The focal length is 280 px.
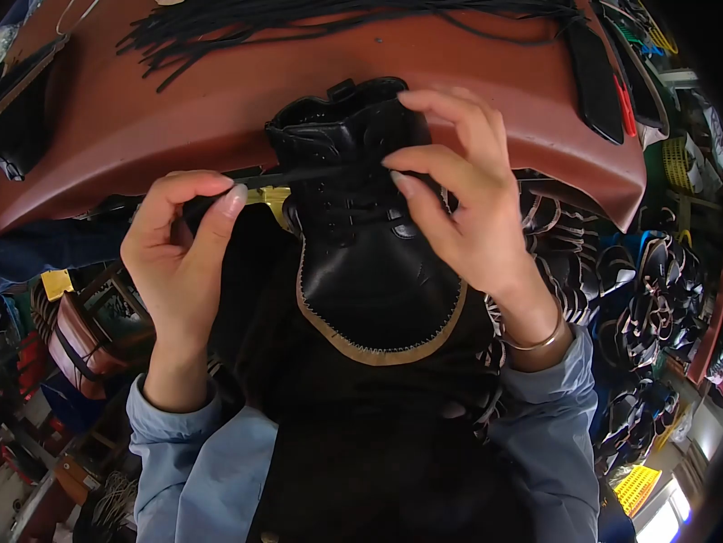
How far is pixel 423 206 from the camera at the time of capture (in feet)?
0.511

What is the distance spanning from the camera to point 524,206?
2.103 feet

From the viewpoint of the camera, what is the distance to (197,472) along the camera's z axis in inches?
5.43

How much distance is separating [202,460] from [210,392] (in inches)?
3.84

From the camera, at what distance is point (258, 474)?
0.497 feet

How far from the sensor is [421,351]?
265 mm

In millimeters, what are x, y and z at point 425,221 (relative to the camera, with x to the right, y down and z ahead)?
(38, -29, 157)

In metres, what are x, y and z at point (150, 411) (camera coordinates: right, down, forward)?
(-0.182, 0.123, 0.167)

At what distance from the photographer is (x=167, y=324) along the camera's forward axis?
4.96 inches

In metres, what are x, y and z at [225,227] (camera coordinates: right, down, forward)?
(-0.073, -0.025, 0.138)

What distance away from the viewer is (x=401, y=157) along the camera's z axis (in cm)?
14.9

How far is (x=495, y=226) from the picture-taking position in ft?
0.440

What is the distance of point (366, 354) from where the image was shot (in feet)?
0.917
